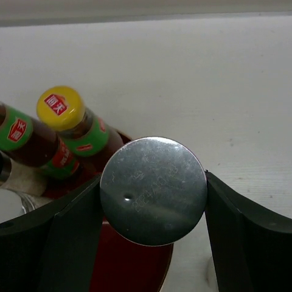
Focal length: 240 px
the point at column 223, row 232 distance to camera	7 centimeters
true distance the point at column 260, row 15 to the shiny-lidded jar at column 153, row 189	45 centimeters
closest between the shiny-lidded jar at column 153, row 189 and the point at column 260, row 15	the shiny-lidded jar at column 153, row 189
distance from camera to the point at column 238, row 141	35 centimeters
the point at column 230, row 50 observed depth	40 centimeters
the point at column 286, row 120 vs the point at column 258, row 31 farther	the point at column 258, row 31
